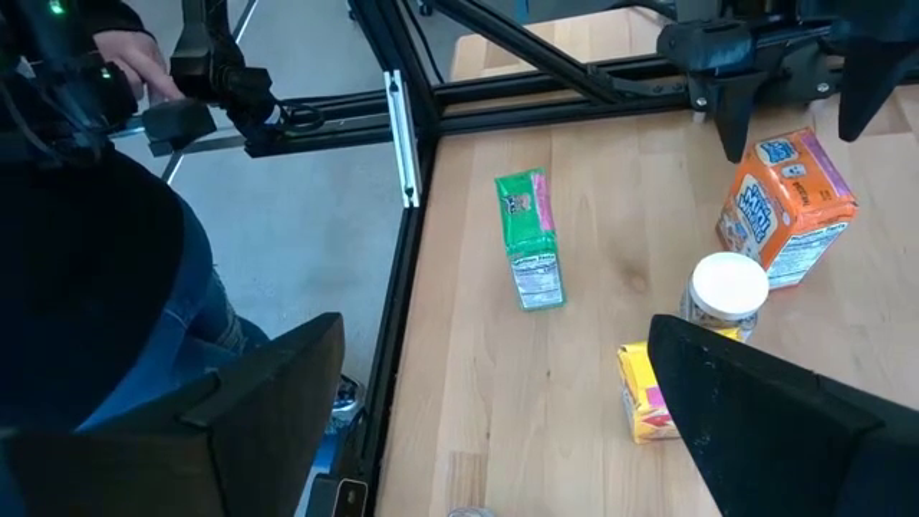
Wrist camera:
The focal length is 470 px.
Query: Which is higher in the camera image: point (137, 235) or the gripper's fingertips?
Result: Point (137, 235).
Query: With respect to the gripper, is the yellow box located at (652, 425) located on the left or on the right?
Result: Right.
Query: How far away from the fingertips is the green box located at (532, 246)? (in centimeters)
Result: 24.3 cm.
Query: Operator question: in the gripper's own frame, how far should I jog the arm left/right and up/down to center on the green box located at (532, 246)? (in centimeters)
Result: Right 4.4 cm, down 6.0 cm.
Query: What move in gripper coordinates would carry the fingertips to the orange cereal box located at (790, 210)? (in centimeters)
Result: Right 20.9 cm, down 2.3 cm, forward 20.0 cm.
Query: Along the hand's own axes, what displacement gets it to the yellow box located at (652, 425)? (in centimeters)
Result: Right 12.4 cm, down 16.7 cm, forward 16.3 cm.
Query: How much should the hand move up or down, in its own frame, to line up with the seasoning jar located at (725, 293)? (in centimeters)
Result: Down 7.4 cm.
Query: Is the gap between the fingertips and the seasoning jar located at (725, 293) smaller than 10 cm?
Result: No.
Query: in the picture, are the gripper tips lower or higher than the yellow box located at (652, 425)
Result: Higher.
